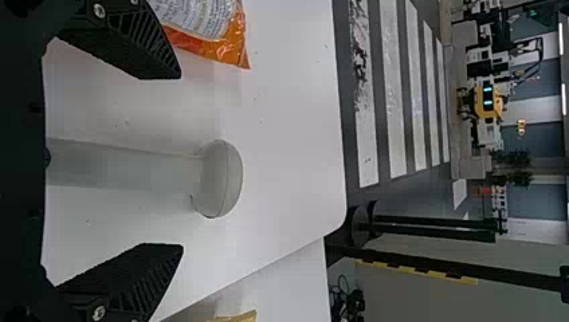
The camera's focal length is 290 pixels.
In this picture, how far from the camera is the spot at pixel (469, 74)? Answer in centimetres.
768.6 cm
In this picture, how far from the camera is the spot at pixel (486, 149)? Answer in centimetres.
844.8 cm
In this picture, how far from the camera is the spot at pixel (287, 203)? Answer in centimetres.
40.4 cm
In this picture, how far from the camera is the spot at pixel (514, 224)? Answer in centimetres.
1085.7 cm
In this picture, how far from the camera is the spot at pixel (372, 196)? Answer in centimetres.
254.9 cm
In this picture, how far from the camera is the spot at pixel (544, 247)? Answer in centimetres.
206.2 cm
